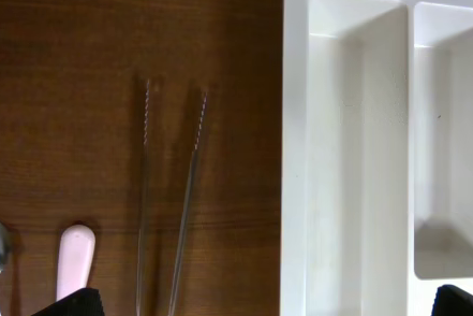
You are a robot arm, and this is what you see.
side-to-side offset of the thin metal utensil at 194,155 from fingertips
5.6 centimeters to the left
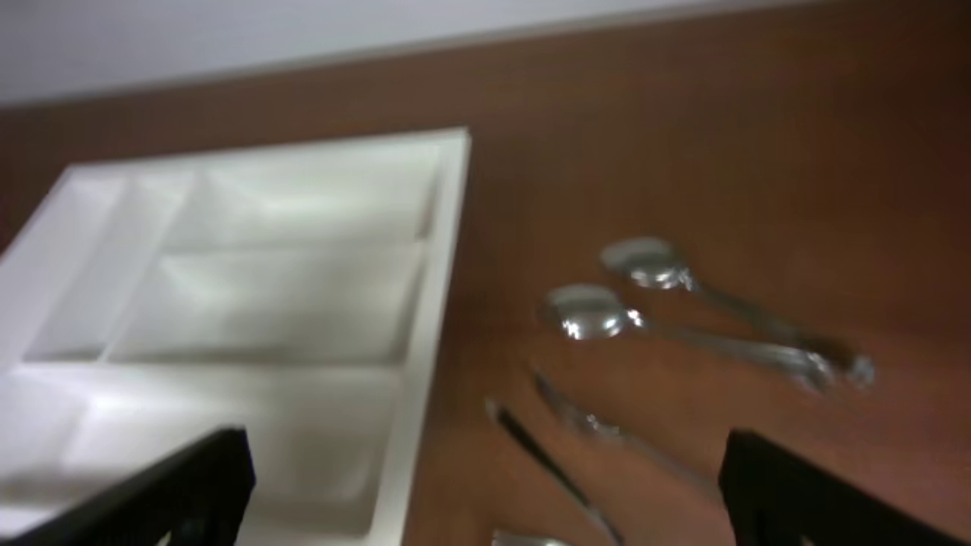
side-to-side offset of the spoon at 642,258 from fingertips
12.2 centimeters to the right
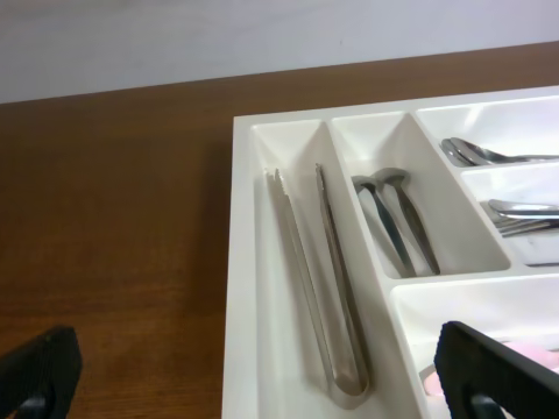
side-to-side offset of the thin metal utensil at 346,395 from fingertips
5.2 centimeters to the right
